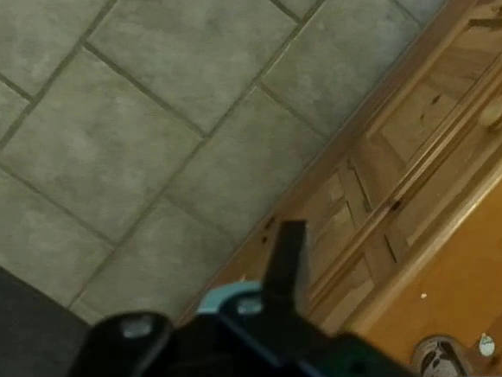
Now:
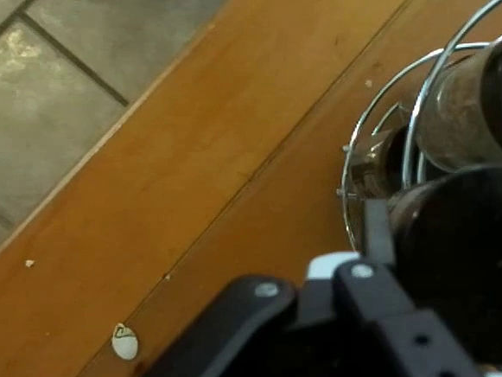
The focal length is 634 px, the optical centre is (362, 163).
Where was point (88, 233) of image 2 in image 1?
[462, 274]
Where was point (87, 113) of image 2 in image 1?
[249, 17]
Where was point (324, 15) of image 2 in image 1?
out of view
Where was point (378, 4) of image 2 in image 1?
out of view
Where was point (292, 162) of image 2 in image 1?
out of view
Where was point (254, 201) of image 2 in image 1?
out of view
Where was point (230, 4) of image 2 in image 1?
out of view
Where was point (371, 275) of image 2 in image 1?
on the gripper
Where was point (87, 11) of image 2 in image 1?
out of view
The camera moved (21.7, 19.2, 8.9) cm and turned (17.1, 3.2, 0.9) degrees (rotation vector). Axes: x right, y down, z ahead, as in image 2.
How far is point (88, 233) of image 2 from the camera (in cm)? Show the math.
Same point in image 1: (462, 274)
Lens distortion: small
Without the rotation = (462, 274) rotated by (-17.1, -3.2, -0.9) degrees = (438, 483)
Parallax in x = 438 - 88 = 350 px
Pixels from centre = 438 - 362 = 76 px
Depth = (focal length * move right - pixels from centre * move ahead) / parallax = (634 * 21.7 - 76 * 8.9) / 350 = (13757.8 - 676.4) / 350 = 13081.4 / 350 = 37.4 cm
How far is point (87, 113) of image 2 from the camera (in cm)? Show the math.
Same point in image 1: (249, 17)
Lens distortion: small
Without the rotation = (249, 17) rotated by (-17.1, -3.2, -0.9) degrees = (214, 210)
Parallax in x = 214 - 87 = 127 px
Pixels from centre = 214 - 362 = -148 px
Depth = (focal length * move right - pixels from centre * move ahead) / parallax = (634 * 21.7 - (-148) * 8.9) / 127 = (13757.8 - (-1317.2)) / 127 = 15075 / 127 = 118.7 cm
